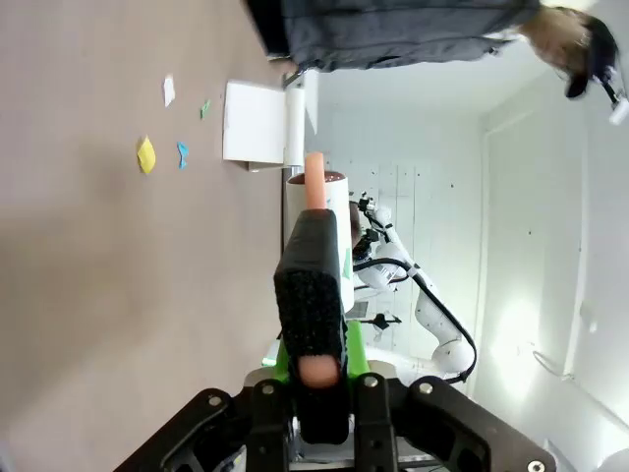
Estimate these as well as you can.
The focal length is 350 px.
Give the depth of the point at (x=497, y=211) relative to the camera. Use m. ~3.521 meters.
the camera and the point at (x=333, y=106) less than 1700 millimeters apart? No.
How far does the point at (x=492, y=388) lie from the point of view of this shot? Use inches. ~133.5 inches.
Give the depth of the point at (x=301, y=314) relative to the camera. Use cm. ~10.0 centimeters.
